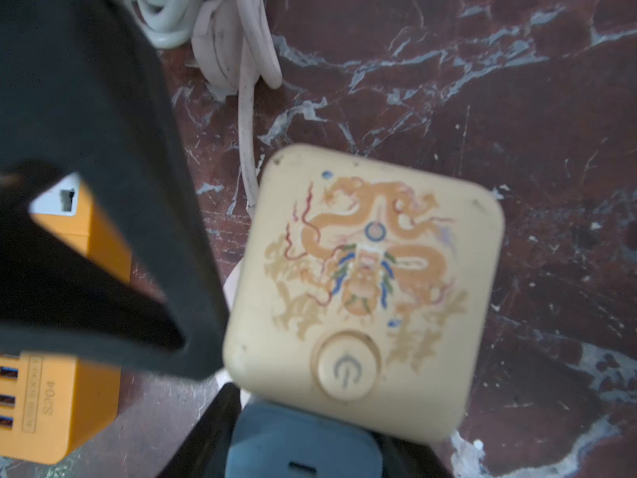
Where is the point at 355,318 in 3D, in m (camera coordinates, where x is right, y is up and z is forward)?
(0.008, -0.016, 0.059)

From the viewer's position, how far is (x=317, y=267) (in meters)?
0.06

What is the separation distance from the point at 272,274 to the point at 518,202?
145 millimetres

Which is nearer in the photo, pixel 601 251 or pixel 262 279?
pixel 262 279

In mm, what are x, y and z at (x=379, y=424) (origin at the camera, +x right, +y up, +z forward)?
(13, -39, 61)

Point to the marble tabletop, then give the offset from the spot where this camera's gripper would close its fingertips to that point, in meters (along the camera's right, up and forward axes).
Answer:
(549, 124), offset (0.125, 0.106, 0.053)

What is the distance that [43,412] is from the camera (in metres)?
0.12

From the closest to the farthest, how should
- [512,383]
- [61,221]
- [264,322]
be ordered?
[264,322] → [61,221] → [512,383]

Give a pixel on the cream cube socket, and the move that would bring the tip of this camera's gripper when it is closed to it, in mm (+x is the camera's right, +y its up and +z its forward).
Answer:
[362, 290], offset (15, 41, -35)

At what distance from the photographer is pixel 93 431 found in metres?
0.13

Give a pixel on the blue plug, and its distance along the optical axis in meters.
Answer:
(280, 443), 0.072 meters

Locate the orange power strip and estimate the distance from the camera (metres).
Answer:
(51, 405), 0.120 metres

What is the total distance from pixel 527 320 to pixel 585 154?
0.277 feet

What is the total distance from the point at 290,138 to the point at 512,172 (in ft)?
0.39

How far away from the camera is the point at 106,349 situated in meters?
0.06

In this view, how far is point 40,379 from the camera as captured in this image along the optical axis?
0.396 ft

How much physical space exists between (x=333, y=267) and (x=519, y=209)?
134mm

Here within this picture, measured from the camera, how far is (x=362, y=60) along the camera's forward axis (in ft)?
0.50

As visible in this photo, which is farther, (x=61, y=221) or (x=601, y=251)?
(x=601, y=251)

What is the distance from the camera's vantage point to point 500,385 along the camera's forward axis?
14.4 centimetres

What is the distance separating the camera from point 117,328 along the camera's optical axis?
0.203ft
